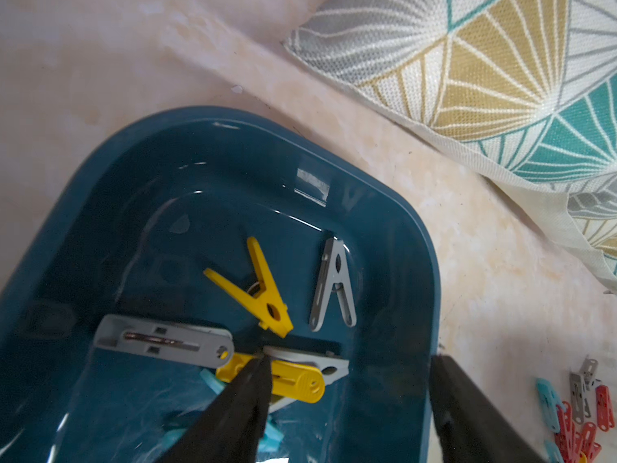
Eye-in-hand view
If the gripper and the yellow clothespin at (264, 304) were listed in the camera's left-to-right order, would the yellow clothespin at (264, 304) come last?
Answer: no
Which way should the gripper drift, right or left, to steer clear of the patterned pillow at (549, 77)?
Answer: left
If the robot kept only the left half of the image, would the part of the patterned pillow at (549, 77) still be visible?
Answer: no
